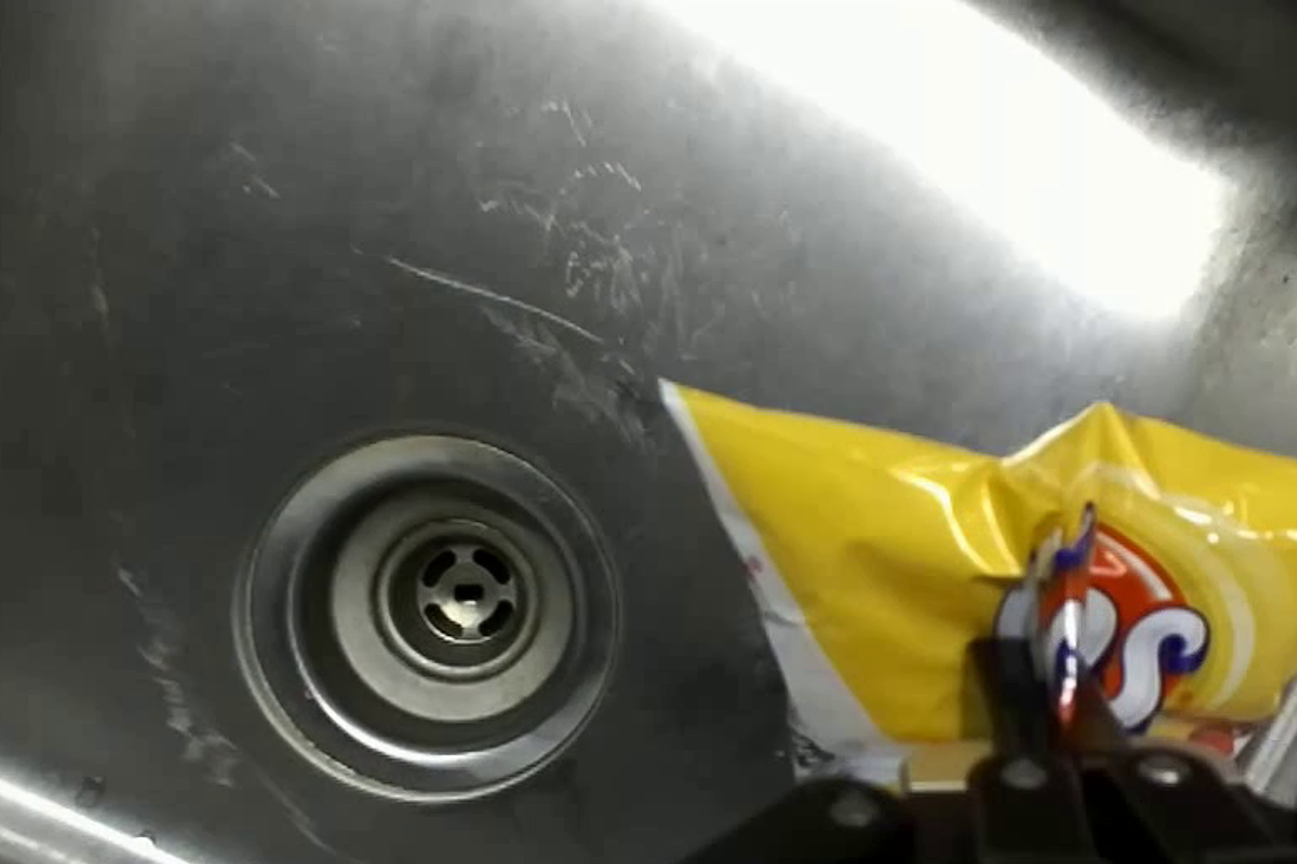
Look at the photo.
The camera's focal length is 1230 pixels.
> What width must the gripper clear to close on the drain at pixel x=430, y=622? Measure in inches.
4.4 inches
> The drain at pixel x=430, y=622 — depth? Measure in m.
0.387 metres
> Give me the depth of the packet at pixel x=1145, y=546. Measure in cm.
15.9 centimetres
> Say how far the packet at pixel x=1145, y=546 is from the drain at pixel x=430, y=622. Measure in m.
0.280 metres
